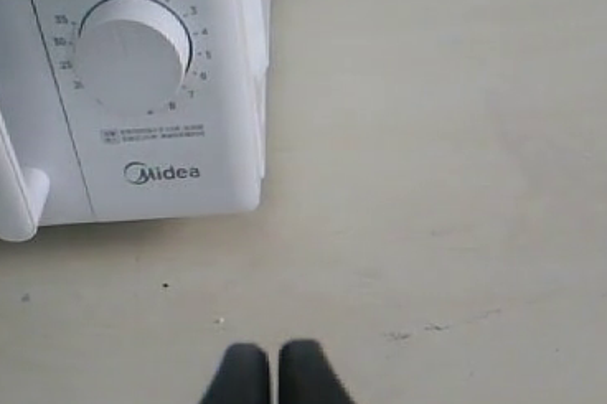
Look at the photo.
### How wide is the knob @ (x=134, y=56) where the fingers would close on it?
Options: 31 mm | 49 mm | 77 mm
49 mm

